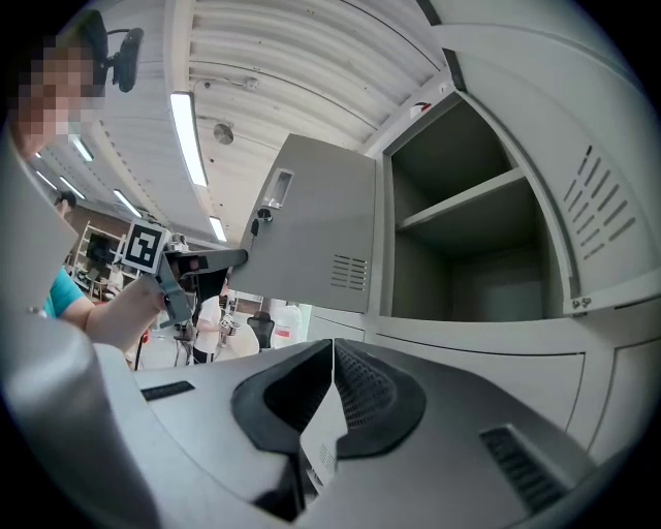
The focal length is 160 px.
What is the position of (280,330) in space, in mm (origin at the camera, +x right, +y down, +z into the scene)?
(-506, 657, 1422)

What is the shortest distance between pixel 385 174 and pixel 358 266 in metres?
0.24

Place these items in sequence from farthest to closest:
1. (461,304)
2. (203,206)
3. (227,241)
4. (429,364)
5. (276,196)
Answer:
1. (227,241)
2. (203,206)
3. (461,304)
4. (276,196)
5. (429,364)

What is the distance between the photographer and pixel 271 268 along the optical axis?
260 mm

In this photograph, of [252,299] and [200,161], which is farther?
[252,299]

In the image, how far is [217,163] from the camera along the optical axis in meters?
1.58

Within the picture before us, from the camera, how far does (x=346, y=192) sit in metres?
0.34

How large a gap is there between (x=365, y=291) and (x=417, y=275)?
0.15m

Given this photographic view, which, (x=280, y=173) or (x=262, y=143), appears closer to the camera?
(x=280, y=173)

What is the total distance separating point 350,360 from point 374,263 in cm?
23.5

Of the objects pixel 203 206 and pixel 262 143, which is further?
pixel 203 206

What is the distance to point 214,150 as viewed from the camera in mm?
1371

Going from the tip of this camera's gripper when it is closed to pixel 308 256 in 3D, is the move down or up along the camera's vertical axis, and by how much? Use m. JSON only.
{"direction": "up", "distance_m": 0.065}

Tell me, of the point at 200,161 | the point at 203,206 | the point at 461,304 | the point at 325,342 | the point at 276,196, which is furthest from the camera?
the point at 203,206

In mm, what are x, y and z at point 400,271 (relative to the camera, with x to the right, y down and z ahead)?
(144, 17, 313)

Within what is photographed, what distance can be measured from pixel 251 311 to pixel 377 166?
4.76 m

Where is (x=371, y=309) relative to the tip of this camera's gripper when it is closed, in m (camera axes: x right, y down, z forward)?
(0.079, 0.031, 0.167)

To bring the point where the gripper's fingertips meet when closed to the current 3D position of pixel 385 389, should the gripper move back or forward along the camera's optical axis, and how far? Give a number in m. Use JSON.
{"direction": "back", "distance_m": 0.049}

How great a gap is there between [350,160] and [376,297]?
1.139 ft

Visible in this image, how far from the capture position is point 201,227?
11.120 feet

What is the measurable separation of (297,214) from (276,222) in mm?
45

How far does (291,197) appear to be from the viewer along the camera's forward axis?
0.976 feet

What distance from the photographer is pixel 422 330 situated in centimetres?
17.6

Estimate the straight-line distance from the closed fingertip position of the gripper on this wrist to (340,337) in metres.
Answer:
0.25

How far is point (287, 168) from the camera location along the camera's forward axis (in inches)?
12.19

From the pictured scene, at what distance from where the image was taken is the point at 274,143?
135.9 cm

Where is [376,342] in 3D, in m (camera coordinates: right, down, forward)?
(0.074, 0.132, 0.238)
